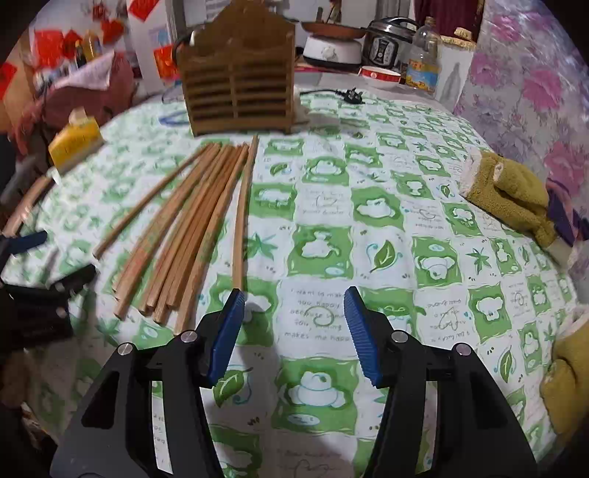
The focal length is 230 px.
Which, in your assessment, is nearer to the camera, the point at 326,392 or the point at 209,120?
the point at 326,392

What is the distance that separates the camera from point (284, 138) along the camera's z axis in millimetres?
263

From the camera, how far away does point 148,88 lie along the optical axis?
1799 millimetres

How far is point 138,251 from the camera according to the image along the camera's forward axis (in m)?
0.149

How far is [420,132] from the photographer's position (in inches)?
11.93

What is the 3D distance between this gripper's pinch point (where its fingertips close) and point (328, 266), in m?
0.032

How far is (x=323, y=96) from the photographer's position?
396 mm

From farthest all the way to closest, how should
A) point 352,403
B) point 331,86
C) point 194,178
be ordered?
point 331,86
point 194,178
point 352,403

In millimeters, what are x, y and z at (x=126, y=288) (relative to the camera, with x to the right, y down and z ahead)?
(-120, 38, 126)

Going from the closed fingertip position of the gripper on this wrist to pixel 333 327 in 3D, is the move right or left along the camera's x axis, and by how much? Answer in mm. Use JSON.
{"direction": "right", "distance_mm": 21}

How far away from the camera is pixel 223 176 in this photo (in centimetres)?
20.9

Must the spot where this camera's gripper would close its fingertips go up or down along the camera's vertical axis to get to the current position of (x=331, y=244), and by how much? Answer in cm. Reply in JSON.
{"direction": "up", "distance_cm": 3.0}

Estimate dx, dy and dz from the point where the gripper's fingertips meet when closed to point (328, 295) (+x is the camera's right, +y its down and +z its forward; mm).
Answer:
(19, 0, 4)

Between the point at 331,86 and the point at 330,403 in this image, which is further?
the point at 331,86

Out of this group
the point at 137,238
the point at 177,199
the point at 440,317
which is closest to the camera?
the point at 440,317

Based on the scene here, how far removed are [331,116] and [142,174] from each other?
282 millimetres

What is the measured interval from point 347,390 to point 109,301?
0.556 ft

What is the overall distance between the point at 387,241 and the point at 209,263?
0.130m

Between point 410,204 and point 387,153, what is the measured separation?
9.3 cm

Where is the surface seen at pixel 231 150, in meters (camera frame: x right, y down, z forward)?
(-0.073, -0.099, 0.244)

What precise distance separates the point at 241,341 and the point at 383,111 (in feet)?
1.402

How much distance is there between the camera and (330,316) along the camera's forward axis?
125 mm

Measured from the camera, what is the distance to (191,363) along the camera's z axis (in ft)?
0.198

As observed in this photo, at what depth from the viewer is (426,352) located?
2.52 inches

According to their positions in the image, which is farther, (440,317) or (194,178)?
(194,178)

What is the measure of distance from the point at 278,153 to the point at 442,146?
0.255 m

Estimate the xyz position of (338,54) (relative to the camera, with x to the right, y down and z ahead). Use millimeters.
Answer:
(152, -640, 599)
